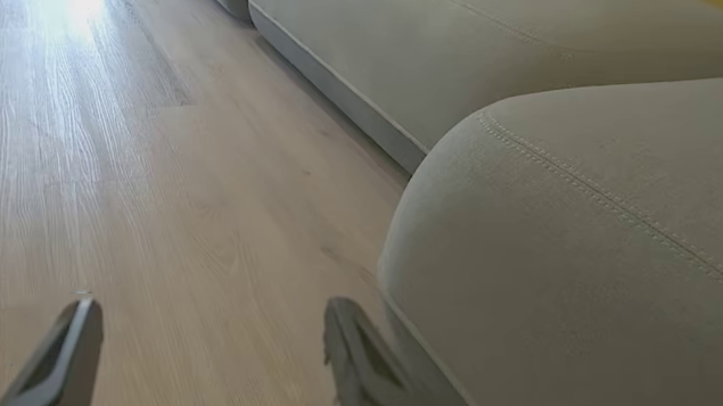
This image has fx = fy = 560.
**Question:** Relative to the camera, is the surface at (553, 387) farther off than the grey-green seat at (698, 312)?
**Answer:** Yes

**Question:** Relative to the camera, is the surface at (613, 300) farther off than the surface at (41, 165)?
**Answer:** No

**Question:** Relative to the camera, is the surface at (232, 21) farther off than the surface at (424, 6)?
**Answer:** Yes

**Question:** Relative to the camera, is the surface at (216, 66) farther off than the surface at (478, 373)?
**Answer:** Yes

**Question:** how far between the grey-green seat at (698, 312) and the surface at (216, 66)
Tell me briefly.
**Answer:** Looks like 1322 mm.

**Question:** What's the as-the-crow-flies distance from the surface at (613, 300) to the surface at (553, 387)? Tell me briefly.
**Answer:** ~85 mm

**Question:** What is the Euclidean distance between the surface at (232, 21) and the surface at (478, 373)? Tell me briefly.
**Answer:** Around 1633 mm, point to point.

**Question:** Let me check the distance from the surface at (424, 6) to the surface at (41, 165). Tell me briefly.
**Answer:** It's about 726 mm.

